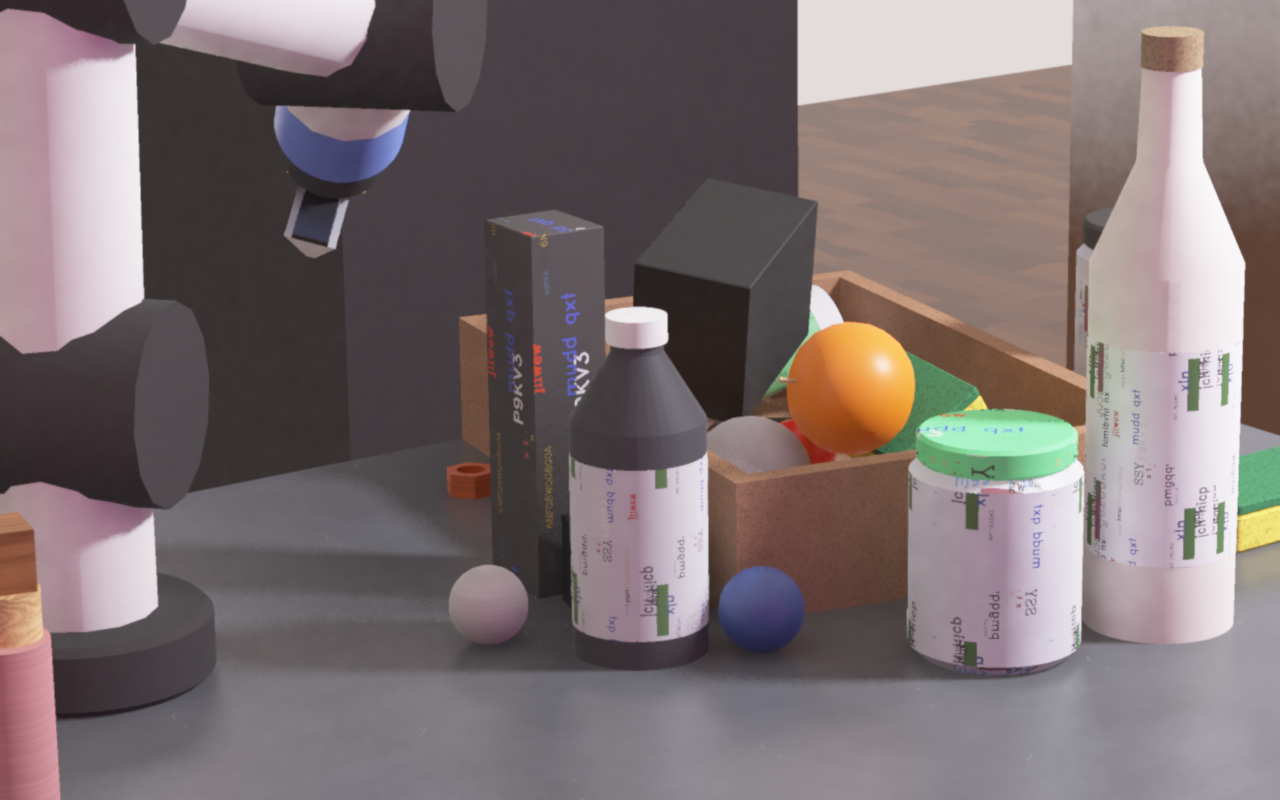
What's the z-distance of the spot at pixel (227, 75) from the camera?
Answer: About 319cm.
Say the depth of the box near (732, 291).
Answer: About 202cm.
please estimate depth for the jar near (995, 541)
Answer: About 176cm.
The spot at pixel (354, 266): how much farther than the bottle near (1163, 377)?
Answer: About 129cm.
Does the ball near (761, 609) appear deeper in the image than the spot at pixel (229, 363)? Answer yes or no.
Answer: No.
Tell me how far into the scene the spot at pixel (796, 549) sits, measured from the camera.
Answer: About 186cm.
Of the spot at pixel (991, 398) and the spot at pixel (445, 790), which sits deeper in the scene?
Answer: The spot at pixel (991, 398).
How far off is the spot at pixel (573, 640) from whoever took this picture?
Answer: About 182cm.
